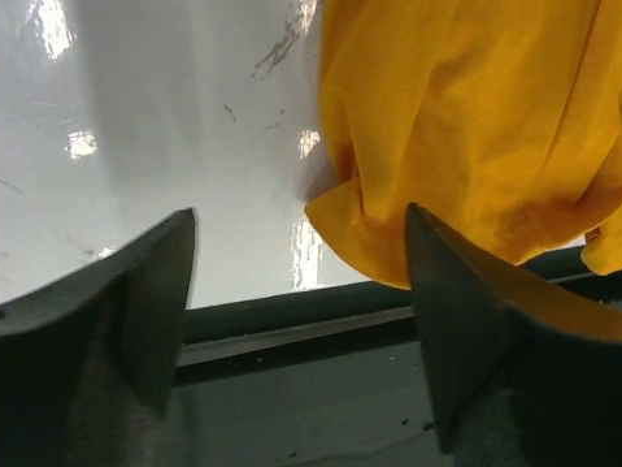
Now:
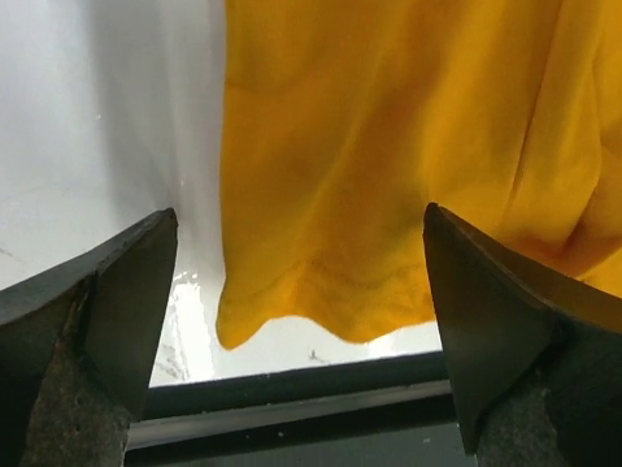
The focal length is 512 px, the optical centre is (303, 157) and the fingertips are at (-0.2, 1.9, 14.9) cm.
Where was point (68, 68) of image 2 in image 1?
out of view
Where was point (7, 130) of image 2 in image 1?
[9, 52]
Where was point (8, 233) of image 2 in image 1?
[3, 160]
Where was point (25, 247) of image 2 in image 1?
[20, 175]
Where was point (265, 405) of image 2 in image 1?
[242, 335]
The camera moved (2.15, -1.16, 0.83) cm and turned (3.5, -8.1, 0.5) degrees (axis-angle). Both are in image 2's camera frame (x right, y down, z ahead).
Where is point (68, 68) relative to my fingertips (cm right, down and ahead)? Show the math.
In image 1: out of view, so can't triangulate
Estimated depth ≈ 13.2 cm
Right of the camera = (x − centre x) × depth / focal length = (68 − 303) × 13.2 / 512 = -6.1 cm
Down from the camera = (y − centre y) × depth / focal length = (68 − 157) × 13.2 / 512 = -2.3 cm
Offset = (right, down, depth) − fingertips = (-6.1, -2.3, 13.2) − (-0.2, 1.9, 14.9) = (-5.9, -4.2, -1.7) cm
Between the fingers? no
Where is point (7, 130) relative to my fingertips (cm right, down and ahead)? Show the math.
In image 1: (9, 52)
Lens distortion: small
With the camera's turn undone = (9, 52) rotated by (-3.5, 8.1, -0.5) degrees = (100, 92)
Parallax in x = 100 − 7 = 93 px
Pixels from centre = 100 − 303 = -203 px
Depth = (focal length × move right − pixels from centre × move ahead) / parallax = (512 × 2.15 − (-203) × 0.83) / 93 = (1100.8 − (-168.49)) / 93 = 1269.29 / 93 = 13.6 cm
Right of the camera = (x − centre x) × depth / focal length = (7 − 303) × 13.6 / 512 = -7.9 cm
Down from the camera = (y − centre y) × depth / focal length = (130 − 157) × 13.6 / 512 = -0.7 cm
Offset = (right, down, depth) − fingertips = (-7.9, -0.7, 13.6) − (-0.2, 1.9, 14.9) = (-7.7, -2.6, -1.3) cm
Between the fingers? no
